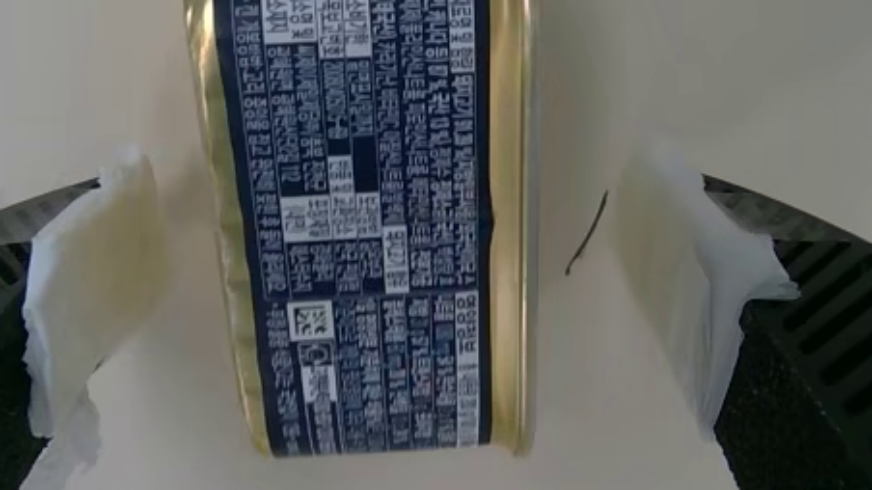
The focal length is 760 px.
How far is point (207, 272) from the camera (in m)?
0.165
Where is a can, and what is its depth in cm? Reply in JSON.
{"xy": [365, 54], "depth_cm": 10.5}
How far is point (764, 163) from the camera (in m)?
0.177
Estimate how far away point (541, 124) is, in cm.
16.6
